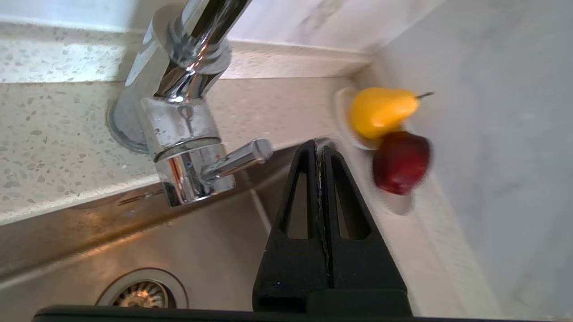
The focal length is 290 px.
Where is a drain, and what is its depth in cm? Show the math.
Pixel: (148, 287)
Endpoints: (108, 287), (184, 288)
Size in the image = √((184 − 108)² + (288 − 287)²) = 76 px
Actual size ≈ 10.0 cm
Distance from the camera = focal length × actual size ÷ size in the image = 290 × 10.0 ÷ 76 = 38.2 cm
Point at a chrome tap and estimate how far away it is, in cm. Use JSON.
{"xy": [160, 119], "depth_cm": 17.7}
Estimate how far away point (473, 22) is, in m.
0.398
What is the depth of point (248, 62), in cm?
32.8
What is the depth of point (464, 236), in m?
0.449
